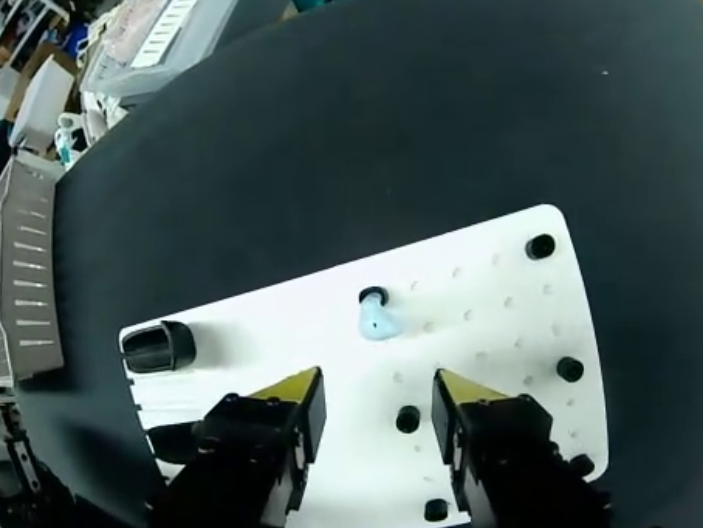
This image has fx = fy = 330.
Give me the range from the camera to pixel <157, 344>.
Approx. 15.8 cm.

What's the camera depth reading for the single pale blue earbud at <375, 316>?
Approx. 11.9 cm.

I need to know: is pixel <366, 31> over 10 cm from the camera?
Yes.

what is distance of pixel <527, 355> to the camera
Approx. 13.4 cm.

